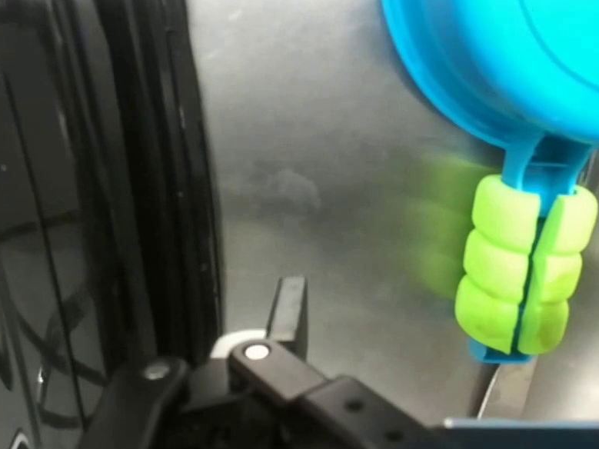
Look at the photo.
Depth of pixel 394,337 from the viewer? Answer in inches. 8.4 inches
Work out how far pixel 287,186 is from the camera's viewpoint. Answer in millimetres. 188 millimetres
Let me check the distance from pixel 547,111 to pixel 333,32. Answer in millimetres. 71 millimetres
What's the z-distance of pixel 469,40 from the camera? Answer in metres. 0.132 metres
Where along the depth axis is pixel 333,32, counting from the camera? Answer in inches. 6.8 inches
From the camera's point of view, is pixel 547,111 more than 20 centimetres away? no
